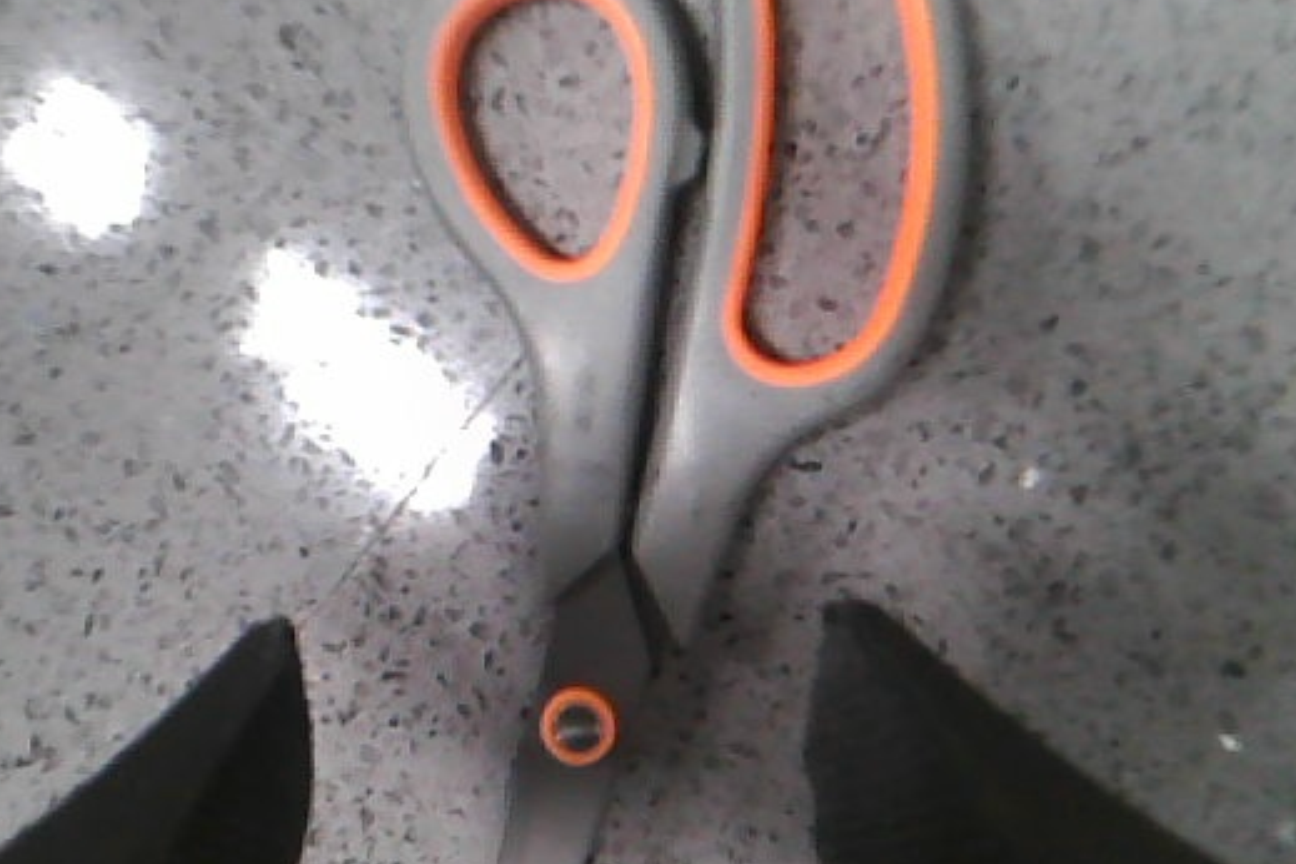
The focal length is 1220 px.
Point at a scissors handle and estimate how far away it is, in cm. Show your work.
Pixel: (740, 400)
Edge pixels: (700, 252), (937, 290)
Size in pixels = √((937 - 700)² + (290 - 252)²) = 240 px
Physical size ≈ 3.3 cm
Distance from the camera = focal length × physical size / size in pixels = 1220 × 3.3 / 240 = 16.8 cm
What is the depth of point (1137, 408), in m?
0.171
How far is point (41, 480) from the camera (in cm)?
18.6
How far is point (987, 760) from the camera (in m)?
0.085
